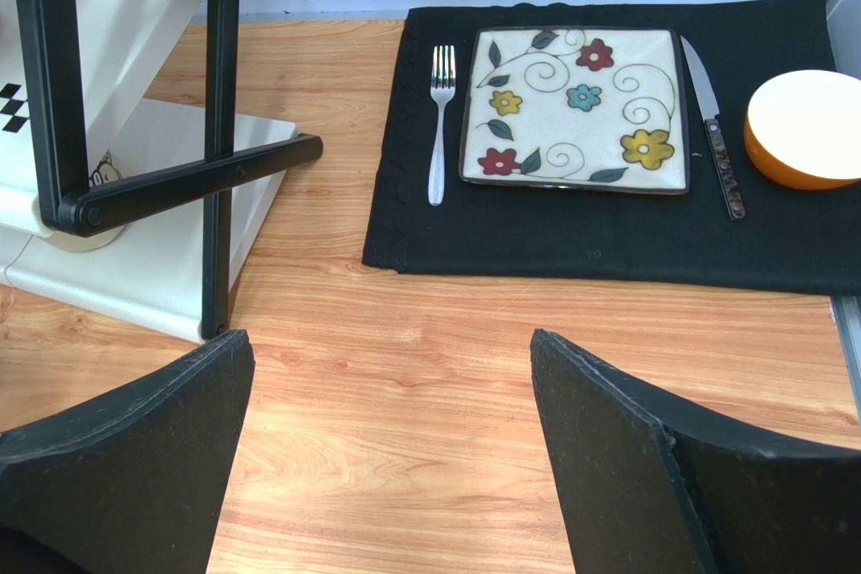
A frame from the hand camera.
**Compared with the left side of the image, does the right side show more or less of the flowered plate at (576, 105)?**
More

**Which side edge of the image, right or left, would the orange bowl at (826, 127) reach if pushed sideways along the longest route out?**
Left

